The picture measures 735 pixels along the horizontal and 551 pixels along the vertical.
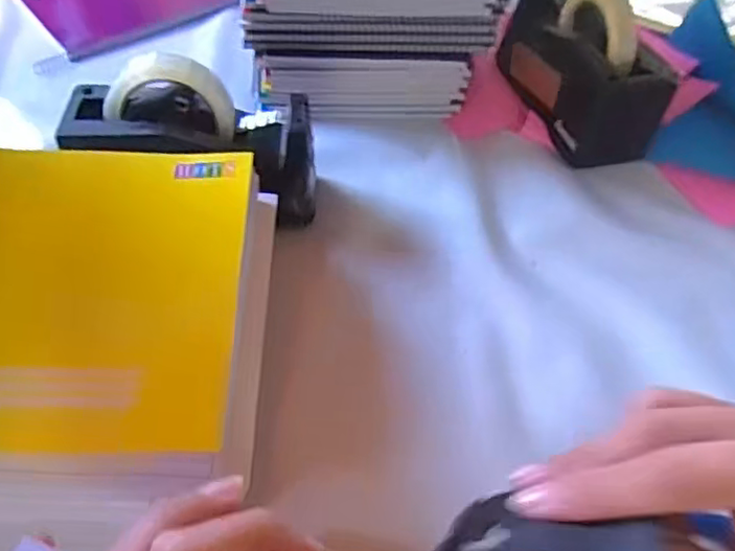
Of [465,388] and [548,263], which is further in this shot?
[548,263]

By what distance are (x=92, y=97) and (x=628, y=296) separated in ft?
1.515

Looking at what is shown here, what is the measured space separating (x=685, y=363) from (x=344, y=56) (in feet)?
1.363

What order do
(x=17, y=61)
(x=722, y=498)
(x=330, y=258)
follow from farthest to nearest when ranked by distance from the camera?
(x=17, y=61) → (x=330, y=258) → (x=722, y=498)

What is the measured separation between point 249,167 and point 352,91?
0.234 m

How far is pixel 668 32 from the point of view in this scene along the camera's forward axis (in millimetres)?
743

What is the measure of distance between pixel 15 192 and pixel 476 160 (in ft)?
1.316

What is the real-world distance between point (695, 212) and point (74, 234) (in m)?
0.528

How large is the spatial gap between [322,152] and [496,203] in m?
0.169

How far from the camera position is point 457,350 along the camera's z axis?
49.5cm

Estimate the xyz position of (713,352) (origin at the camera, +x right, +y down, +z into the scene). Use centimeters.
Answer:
(25.5, 6.0, 50.2)

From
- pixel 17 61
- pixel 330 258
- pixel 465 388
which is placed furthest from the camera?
pixel 17 61

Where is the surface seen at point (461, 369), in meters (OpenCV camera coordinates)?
(0.068, 0.071, 0.485)

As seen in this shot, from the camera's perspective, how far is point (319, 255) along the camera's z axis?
0.545m

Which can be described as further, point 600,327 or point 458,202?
point 458,202

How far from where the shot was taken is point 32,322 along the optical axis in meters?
0.381

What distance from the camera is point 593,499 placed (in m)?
0.188

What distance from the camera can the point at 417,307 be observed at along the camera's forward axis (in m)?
0.521

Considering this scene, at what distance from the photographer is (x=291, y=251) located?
543 mm

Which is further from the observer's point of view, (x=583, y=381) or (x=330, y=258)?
(x=330, y=258)

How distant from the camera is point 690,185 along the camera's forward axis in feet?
2.107

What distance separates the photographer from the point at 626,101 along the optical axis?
1.966ft

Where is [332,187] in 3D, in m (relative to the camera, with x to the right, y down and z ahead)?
(-0.034, -0.078, 0.602)
